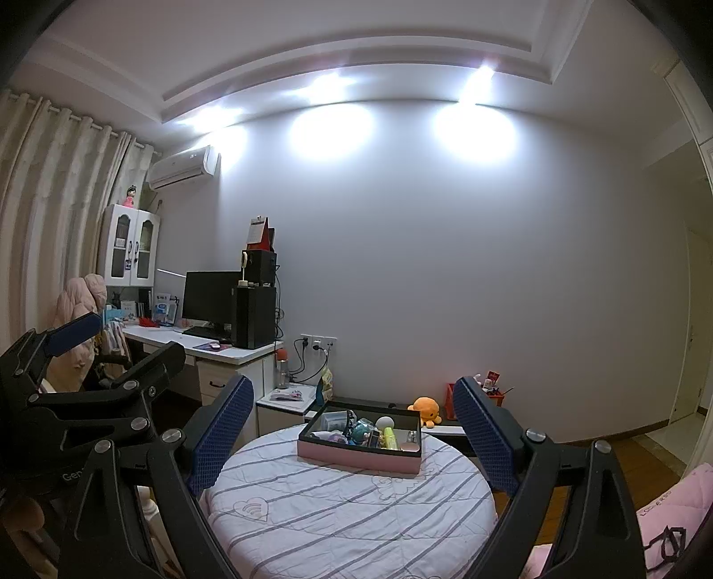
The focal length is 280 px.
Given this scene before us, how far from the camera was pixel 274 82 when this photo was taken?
1416 millimetres

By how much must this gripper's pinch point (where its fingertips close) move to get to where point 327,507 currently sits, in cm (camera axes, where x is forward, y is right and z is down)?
(25.9, -4.2, 31.9)

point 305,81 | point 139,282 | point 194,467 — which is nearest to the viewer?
point 194,467

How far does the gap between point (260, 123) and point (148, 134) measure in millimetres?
1236

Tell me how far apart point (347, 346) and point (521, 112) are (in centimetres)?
222.3

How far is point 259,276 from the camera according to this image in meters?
1.534

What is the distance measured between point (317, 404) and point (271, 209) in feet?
4.427

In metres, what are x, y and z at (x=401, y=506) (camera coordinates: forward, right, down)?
(0.395, 0.092, 0.363)

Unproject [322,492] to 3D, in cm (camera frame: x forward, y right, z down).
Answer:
(43.2, -5.4, 35.3)

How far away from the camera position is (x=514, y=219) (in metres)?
1.488

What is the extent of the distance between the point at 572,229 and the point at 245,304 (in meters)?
2.201

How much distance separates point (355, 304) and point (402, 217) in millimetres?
625

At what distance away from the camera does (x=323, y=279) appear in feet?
5.725

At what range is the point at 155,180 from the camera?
6.348ft

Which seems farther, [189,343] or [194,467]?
[189,343]

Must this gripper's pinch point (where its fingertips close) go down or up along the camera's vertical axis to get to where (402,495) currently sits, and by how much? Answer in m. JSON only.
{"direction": "down", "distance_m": 0.326}

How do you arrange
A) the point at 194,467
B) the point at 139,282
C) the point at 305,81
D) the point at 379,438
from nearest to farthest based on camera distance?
the point at 194,467 < the point at 379,438 < the point at 305,81 < the point at 139,282

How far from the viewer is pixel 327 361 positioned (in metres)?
1.748

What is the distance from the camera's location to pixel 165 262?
207.4cm

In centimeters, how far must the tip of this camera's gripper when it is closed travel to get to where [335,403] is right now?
70.2

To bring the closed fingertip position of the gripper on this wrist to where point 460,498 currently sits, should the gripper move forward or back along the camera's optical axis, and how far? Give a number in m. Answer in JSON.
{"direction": "forward", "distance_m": 0.268}

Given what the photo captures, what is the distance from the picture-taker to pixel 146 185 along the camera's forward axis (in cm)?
205.4

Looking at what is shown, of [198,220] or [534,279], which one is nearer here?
[534,279]

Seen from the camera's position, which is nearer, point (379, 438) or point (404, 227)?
point (379, 438)

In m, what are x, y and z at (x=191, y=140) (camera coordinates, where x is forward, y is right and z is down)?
(2.034, -1.590, -1.648)

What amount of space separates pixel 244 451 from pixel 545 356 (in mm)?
1785

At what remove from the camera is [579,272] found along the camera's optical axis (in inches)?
54.74
